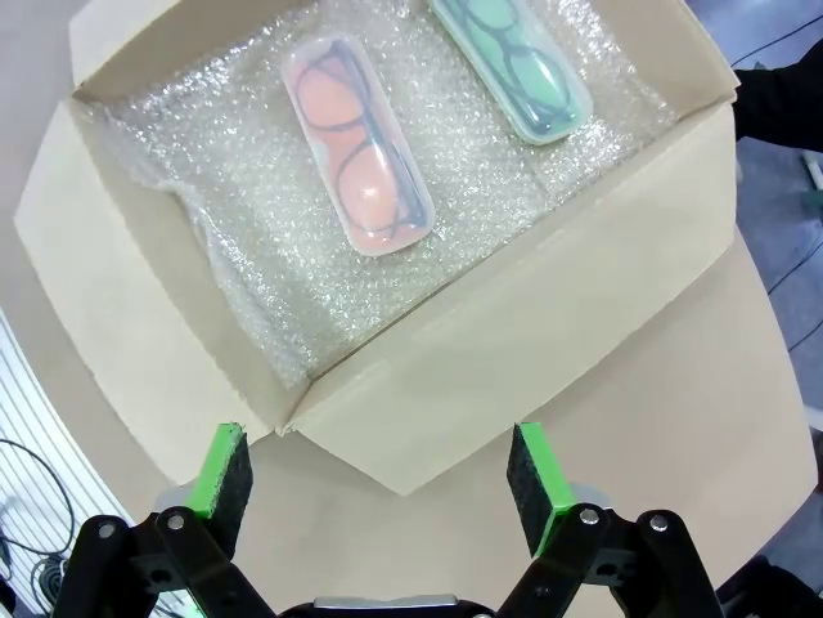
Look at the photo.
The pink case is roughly 2.6 inches across.
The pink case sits 12.3 inches from the camera.
